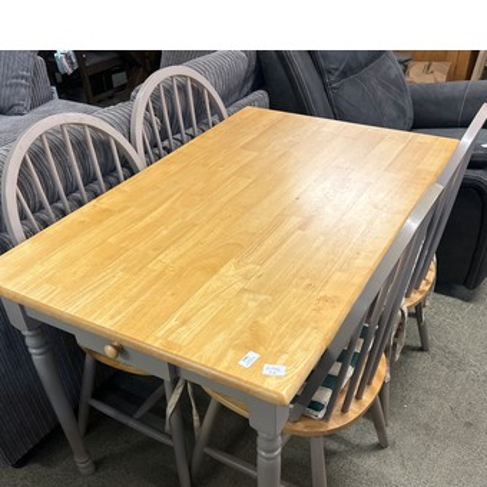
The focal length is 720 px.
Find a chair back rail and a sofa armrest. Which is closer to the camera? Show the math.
Chair back rail: pixel (370, 315), depth ≈ 151.1 cm
Sofa armrest: pixel (471, 99), depth ≈ 293.4 cm
Comparison: 151.1 < 293.4
Closer: chair back rail
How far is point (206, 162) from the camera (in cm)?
199.0
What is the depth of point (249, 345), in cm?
139.8
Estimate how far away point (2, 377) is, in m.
1.894
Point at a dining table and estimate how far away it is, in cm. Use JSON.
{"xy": [224, 267], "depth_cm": 158.4}
